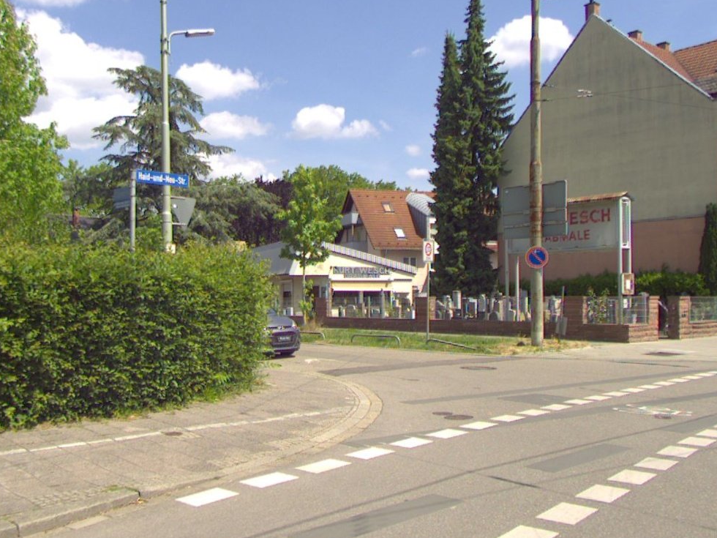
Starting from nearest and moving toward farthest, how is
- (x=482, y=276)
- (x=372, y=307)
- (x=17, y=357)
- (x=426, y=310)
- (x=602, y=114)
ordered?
1. (x=17, y=357)
2. (x=426, y=310)
3. (x=372, y=307)
4. (x=602, y=114)
5. (x=482, y=276)

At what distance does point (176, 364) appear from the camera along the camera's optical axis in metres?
9.09

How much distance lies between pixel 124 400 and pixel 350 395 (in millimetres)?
3659

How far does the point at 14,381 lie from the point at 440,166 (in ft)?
129

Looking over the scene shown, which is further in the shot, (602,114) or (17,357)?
(602,114)

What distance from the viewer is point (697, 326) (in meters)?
27.2

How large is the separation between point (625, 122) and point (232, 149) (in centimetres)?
4741

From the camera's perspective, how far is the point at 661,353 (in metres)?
19.8

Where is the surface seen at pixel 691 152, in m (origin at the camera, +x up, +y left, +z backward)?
(5.30, -15.66, -37.91)

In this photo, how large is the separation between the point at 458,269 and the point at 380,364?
28974mm

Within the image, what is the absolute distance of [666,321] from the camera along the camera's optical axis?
29.5 metres

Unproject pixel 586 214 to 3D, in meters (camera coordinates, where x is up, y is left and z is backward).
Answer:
(1.70, -7.41, -25.67)

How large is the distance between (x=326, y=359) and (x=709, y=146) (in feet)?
91.3

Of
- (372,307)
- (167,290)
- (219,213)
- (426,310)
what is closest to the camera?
(167,290)

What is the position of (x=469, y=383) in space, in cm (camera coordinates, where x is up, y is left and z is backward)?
(-188, -183, -1274)

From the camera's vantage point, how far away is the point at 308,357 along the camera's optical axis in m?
17.0

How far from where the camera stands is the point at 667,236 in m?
38.6

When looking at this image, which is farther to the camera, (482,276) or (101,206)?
(101,206)

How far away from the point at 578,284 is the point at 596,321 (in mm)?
16278

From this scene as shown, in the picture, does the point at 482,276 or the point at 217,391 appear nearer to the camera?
the point at 217,391

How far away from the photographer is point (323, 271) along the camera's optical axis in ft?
122

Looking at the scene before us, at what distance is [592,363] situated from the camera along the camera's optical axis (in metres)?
17.0

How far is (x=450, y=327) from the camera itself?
28.4 metres
